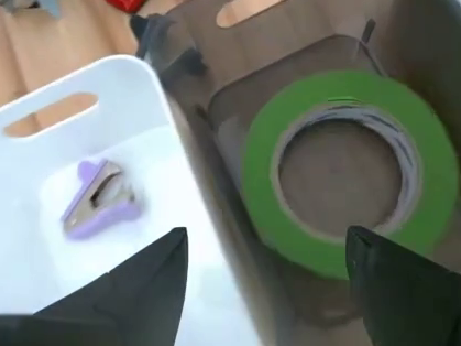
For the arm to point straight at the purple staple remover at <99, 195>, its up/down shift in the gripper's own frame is 3.7cm down.
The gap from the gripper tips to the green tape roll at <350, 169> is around 14.3cm.
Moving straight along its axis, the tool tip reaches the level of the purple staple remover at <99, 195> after 12.3cm.
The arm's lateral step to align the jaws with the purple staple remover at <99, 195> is 10.3cm left.
